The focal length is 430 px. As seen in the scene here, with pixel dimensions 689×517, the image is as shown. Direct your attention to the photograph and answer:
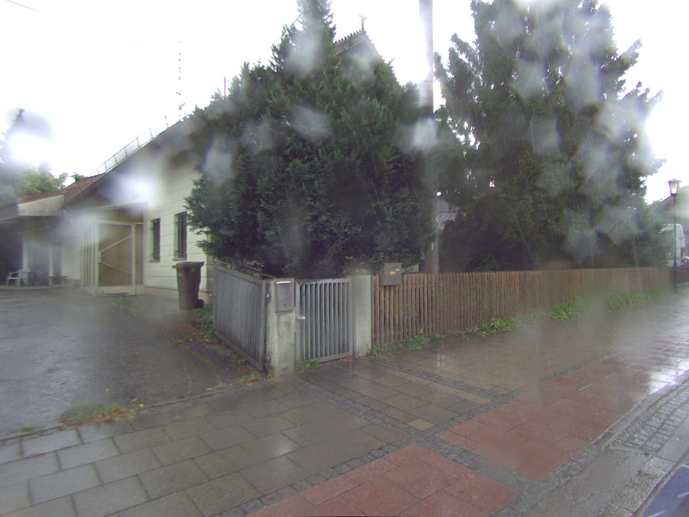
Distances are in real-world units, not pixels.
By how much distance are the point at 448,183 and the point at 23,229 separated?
2264 centimetres

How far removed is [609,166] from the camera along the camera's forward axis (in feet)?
35.9

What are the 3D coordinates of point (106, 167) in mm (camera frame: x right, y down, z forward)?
(-7440, -2744, 13459)

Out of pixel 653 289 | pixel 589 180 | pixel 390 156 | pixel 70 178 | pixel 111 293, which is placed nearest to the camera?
pixel 390 156

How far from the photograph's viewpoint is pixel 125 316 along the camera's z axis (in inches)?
306

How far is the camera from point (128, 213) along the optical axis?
12.5m

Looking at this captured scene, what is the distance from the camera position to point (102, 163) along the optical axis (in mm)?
13425

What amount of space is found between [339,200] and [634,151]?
351 inches

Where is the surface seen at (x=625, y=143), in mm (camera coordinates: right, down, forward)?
(7559, -2971, 11320)

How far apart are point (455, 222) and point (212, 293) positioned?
1009 cm

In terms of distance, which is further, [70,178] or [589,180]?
[70,178]

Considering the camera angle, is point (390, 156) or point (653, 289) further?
point (653, 289)

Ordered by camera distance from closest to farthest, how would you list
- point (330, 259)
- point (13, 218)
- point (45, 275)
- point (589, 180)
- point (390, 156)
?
point (390, 156), point (330, 259), point (589, 180), point (13, 218), point (45, 275)

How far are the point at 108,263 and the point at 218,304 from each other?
294 inches

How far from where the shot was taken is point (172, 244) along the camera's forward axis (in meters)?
11.1

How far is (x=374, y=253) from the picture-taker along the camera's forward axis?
6.09m

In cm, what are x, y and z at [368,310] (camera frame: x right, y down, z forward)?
(40, 83, 711)

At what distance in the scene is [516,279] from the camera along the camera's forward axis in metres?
8.57

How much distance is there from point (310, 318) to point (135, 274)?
820 centimetres

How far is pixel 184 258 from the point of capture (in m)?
10.5

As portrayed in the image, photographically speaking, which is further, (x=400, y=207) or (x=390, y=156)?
(x=400, y=207)

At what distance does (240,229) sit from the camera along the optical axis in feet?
21.6

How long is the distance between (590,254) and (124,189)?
16.3 meters
